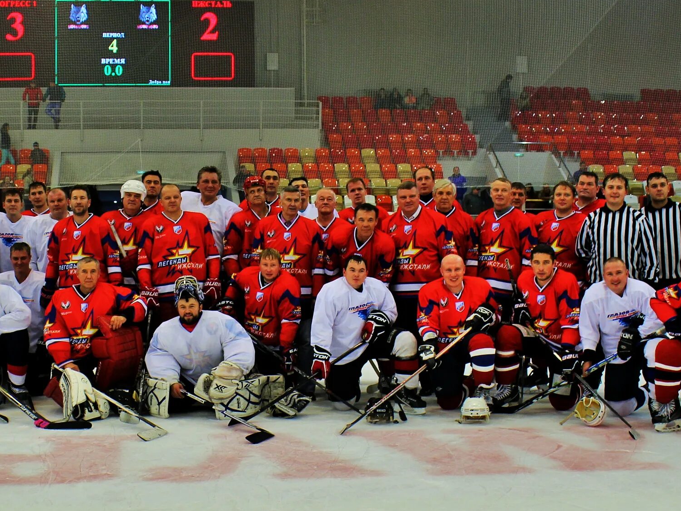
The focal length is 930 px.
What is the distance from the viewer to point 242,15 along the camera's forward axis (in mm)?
14316

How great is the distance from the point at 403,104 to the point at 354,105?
1292 millimetres

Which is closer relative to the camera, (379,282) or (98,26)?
(379,282)

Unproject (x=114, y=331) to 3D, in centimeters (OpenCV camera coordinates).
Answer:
(-122, 41, 496)

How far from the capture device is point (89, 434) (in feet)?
13.9

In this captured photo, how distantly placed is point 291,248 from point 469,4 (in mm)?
8275

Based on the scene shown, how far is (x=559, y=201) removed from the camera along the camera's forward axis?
5728mm

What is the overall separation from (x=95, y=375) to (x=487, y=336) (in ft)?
6.84

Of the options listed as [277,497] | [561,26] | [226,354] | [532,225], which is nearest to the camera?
[277,497]

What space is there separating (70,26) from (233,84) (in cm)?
258

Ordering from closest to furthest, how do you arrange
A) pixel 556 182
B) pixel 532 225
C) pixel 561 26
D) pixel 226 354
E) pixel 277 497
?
1. pixel 277 497
2. pixel 226 354
3. pixel 532 225
4. pixel 556 182
5. pixel 561 26

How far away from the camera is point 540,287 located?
203 inches

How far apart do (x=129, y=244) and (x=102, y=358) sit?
872 millimetres

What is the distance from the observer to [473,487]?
3487mm

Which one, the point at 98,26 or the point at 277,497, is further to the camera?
the point at 98,26

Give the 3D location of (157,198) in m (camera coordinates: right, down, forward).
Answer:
(-1.15, -0.36, 5.77)

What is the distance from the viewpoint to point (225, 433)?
4319 millimetres

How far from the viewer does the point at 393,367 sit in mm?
5196

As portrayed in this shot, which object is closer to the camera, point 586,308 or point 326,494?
point 326,494

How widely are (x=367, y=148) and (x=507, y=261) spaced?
5891 mm

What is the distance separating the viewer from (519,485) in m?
3.52

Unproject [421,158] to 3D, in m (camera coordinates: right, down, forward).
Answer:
(0.88, -1.09, 10.66)

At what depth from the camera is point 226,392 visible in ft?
15.3
